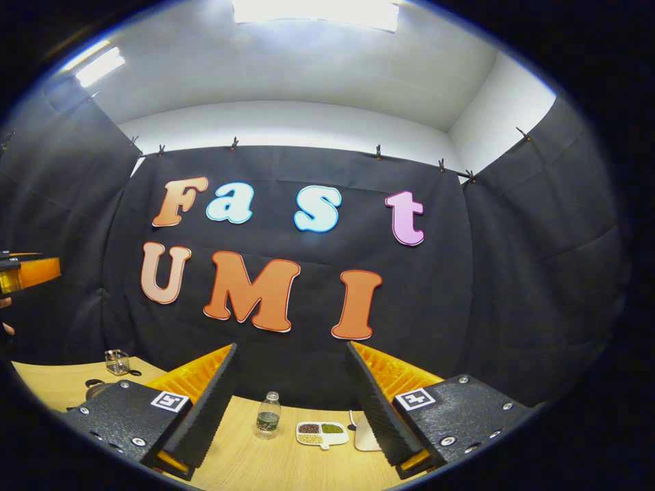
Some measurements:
camera to the surface at column 297, row 109 distance pls
(A) 95.5cm (B) 197.1cm
(B)
distance from camera to the surface at column 431, row 326?
(A) 48.9cm (B) 73.3cm (C) 109.8cm (D) 164.5cm
(B)
Which of the surface at column 439, row 136 and the small bottle seen at column 267, row 415 is at the front, depth-wise?
(A) the small bottle seen at column 267, row 415 (B) the surface at column 439, row 136
(A)
How far is the small bottle seen at column 267, row 415 to the surface at column 297, row 109?
(A) 584.7cm (B) 270.9cm
(B)
What's the distance between the surface at column 431, row 326 and the surface at column 254, row 408?
(A) 73.1cm (B) 29.1cm (C) 46.1cm
(A)
At what distance from the camera does the surface at column 254, row 408 appear?
(A) 115.5cm (B) 77.7cm (C) 52.3cm
(C)
distance camera the surface at column 271, row 112
(A) 410.8cm (B) 189.2cm
(B)
In this picture, how far from the camera is the surface at column 281, row 341?
(A) 99.0cm (B) 69.3cm
(B)
